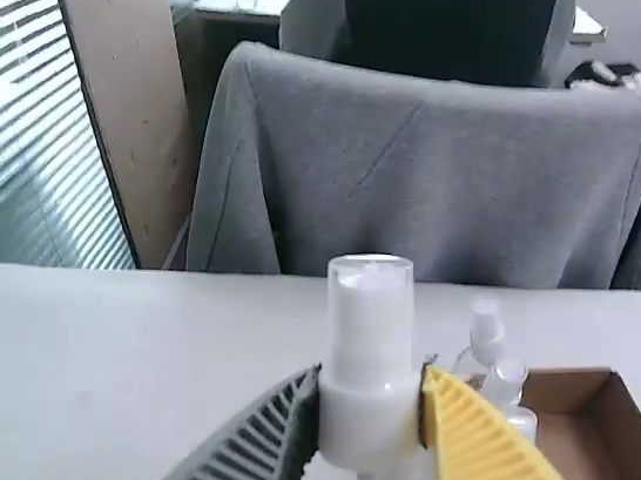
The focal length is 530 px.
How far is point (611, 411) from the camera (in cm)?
41.4
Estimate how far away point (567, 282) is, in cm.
60.8
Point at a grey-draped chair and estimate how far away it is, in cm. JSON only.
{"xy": [471, 163], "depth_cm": 54.5}
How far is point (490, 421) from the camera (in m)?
0.105
